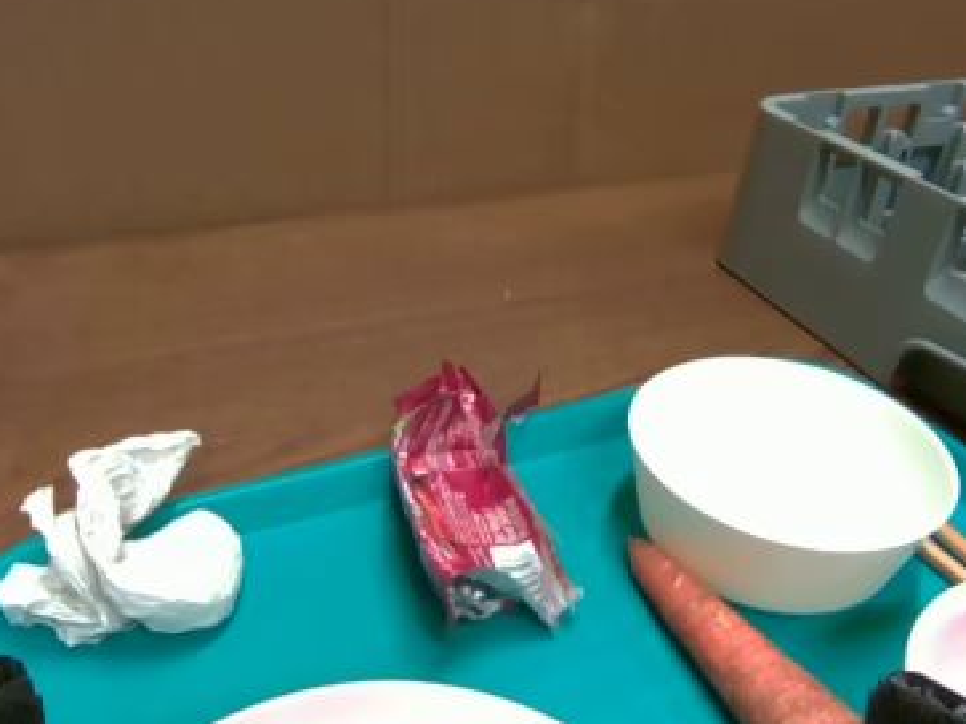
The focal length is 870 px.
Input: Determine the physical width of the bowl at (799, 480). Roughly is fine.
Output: Approximately 11 centimetres
